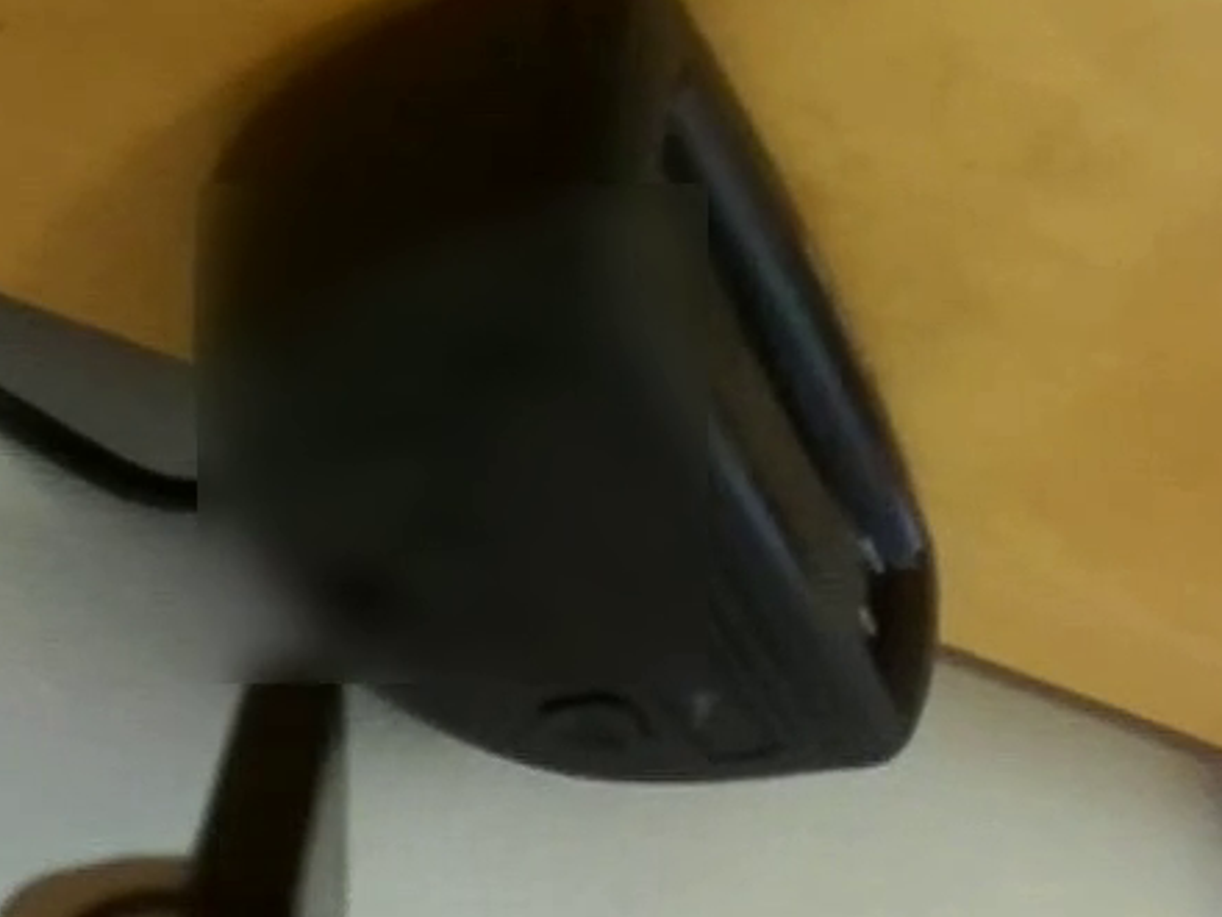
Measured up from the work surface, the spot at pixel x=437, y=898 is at 4.2 cm.
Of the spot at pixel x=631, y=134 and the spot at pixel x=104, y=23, the spot at pixel x=104, y=23 is lower.
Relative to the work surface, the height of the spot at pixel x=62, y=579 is 1.7 cm.
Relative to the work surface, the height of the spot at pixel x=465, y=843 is 3.4 cm.
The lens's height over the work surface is 17.4 cm.
